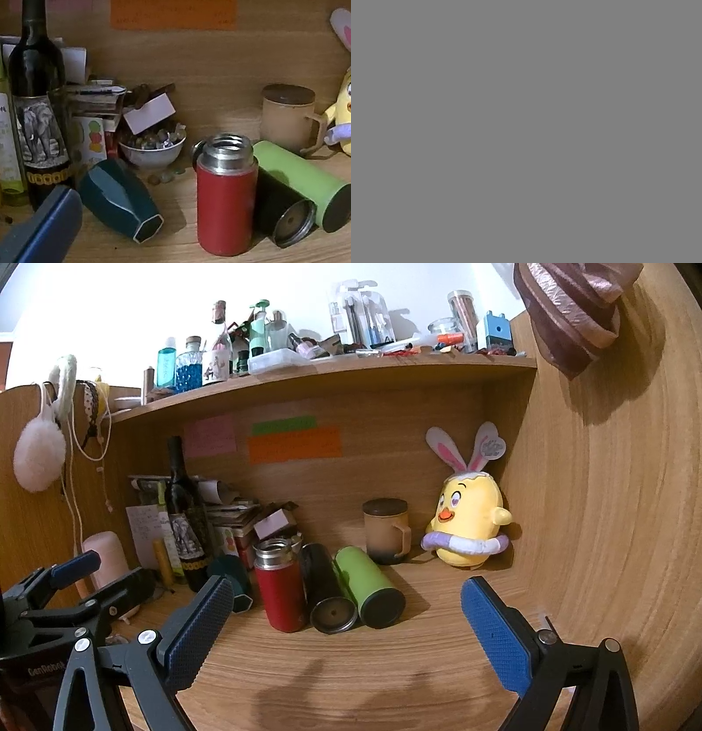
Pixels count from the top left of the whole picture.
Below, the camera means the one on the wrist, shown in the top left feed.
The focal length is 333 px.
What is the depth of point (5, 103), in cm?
34.1
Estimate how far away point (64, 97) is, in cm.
35.3
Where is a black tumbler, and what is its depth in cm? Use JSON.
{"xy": [278, 210], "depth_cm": 33.2}
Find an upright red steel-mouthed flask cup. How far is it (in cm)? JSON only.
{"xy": [225, 195], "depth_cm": 30.7}
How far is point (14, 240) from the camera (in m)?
0.07
